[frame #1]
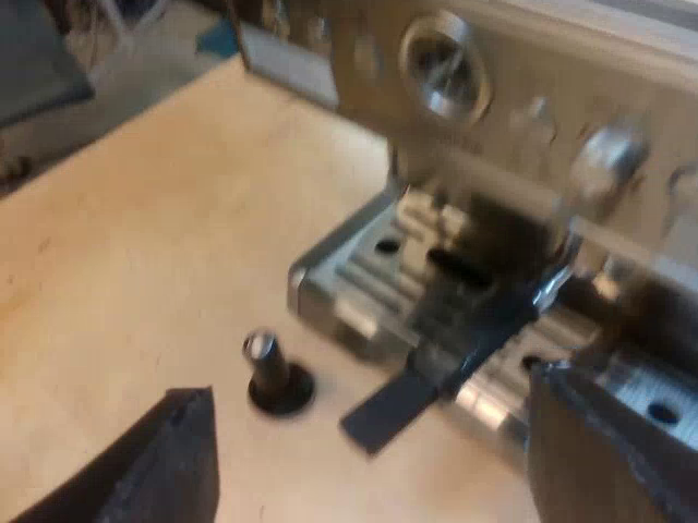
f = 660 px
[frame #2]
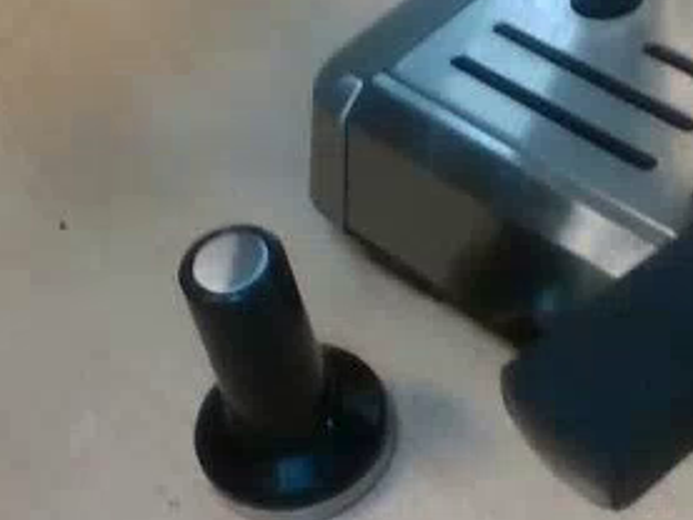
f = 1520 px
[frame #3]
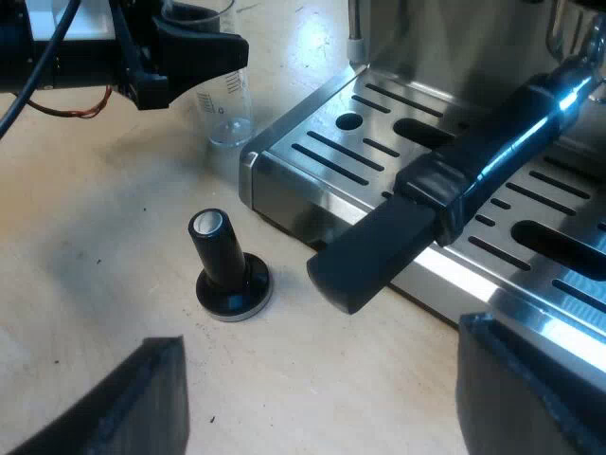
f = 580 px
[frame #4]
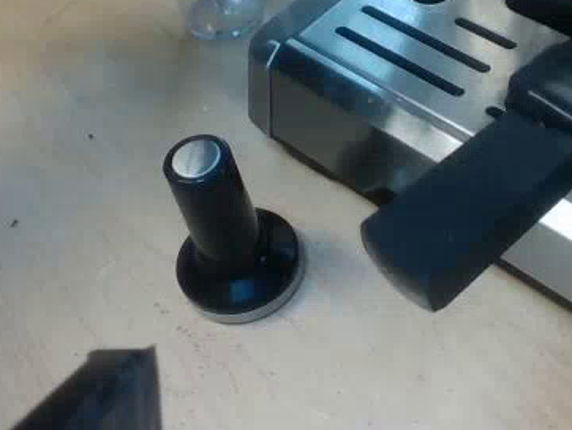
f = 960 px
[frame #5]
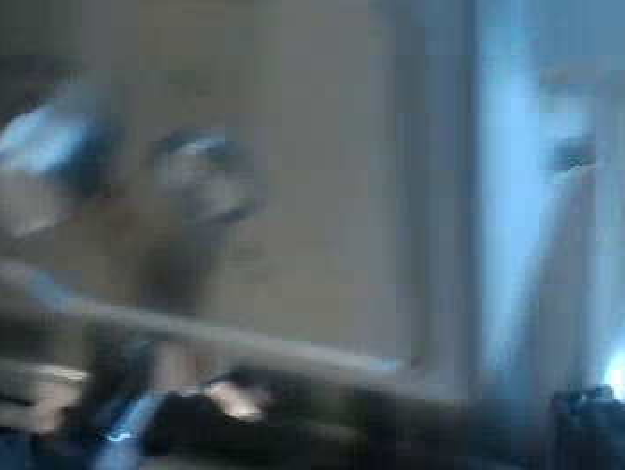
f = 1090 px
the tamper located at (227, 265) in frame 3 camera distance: 35.5 cm.
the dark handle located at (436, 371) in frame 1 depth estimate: 31.1 cm.
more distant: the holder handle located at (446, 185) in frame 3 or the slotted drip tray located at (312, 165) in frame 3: The slotted drip tray.
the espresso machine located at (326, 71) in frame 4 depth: 37.8 cm.
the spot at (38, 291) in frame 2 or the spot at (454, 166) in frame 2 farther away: The spot at (38, 291) in frame 2.
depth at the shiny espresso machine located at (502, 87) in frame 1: 24.6 cm.
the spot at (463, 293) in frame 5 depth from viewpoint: 19.2 cm.
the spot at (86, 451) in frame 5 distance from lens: 28.9 cm.
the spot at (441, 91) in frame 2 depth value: 38.6 cm.
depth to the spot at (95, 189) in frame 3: 48.2 cm.
